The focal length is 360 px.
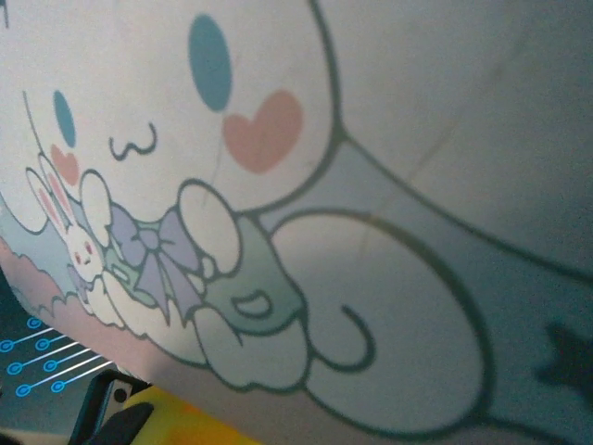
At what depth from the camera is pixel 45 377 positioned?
0.544 meters

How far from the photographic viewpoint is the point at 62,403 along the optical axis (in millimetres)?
560

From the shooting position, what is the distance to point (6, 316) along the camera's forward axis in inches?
20.06

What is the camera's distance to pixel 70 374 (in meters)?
0.566

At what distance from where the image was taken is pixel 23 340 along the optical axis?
52.3cm
